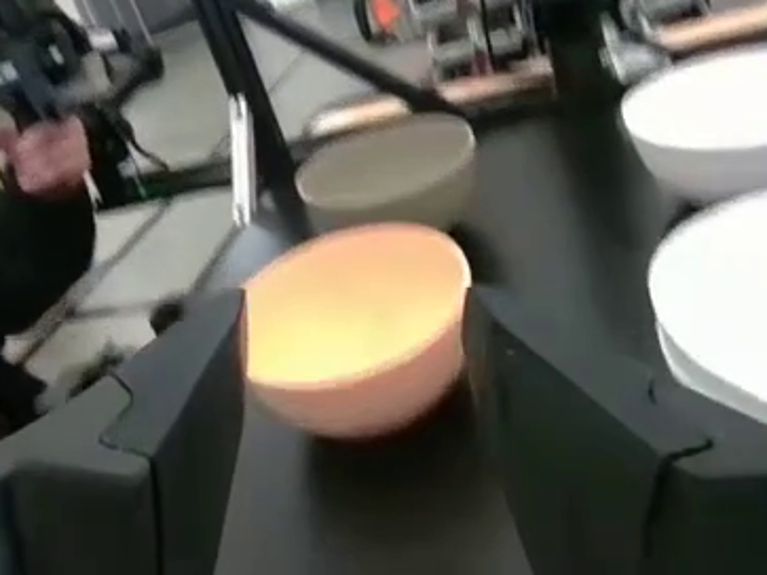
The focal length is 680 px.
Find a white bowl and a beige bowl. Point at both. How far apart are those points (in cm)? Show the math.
White bowl: pixel (761, 117), depth ≈ 47.6 cm
Beige bowl: pixel (391, 174), depth ≈ 59.5 cm
Gap across the image ≈ 24.8 cm
Depth gap = 59.5 - 47.6 = 11.9 cm
Distance = √(gap across the image² + depth gap²) = √(24.8² + 11.9²) = 27.5 cm
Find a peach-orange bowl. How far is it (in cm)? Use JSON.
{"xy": [353, 343], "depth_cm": 44.6}
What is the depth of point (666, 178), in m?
0.451
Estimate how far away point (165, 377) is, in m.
0.071
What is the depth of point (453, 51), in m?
1.897
